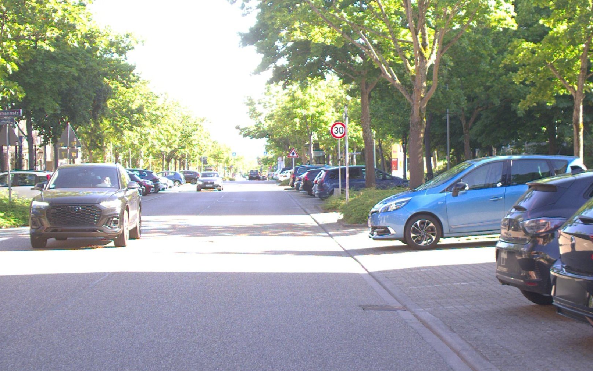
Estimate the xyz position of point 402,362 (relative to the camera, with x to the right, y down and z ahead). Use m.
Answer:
(0.85, 1.41, 10.17)

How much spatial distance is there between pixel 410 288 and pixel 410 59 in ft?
81.0

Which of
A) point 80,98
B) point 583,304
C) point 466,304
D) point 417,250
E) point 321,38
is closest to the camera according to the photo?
point 583,304

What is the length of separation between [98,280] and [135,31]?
80.2 feet

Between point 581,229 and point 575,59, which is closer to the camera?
point 581,229

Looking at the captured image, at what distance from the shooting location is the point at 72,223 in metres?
24.1

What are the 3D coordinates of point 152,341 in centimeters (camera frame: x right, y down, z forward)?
(-130, 139, 1133)

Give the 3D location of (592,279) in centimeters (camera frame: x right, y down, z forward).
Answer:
(232, 73, 991)

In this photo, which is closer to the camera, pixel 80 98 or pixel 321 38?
pixel 321 38

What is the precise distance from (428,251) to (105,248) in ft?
20.5

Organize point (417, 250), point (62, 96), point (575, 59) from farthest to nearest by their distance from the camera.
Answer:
point (62, 96) > point (575, 59) > point (417, 250)

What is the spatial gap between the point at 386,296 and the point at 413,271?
3271 mm

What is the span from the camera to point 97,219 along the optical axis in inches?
962

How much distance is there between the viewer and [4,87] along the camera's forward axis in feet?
139

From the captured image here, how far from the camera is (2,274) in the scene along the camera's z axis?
18.6 m

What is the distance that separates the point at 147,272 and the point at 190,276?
2.76ft

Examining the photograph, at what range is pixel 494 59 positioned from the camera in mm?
49027

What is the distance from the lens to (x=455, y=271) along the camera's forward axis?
60.4 feet

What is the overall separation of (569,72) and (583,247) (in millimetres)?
25805

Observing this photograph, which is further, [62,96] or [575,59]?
[62,96]

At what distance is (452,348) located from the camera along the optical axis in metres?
11.0

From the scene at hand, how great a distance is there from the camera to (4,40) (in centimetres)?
3585

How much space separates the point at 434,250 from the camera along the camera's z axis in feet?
75.4
